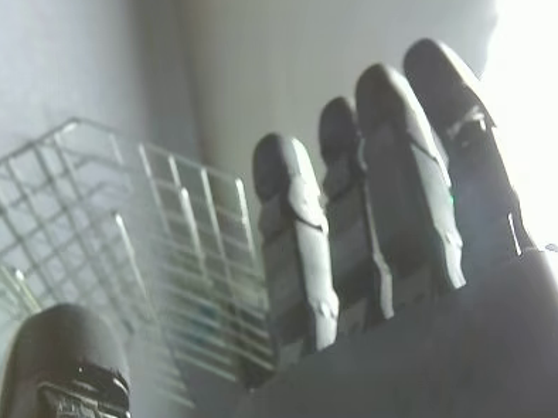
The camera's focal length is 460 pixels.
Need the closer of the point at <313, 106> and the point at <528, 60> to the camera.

point at <528, 60>

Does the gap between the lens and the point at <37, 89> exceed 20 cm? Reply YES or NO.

YES

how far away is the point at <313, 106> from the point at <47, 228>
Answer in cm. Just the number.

23.7

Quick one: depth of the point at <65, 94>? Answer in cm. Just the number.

35.3

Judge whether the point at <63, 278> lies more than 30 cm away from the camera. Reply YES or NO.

YES

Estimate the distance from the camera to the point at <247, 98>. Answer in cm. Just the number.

45.1

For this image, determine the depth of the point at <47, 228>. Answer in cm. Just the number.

37.5

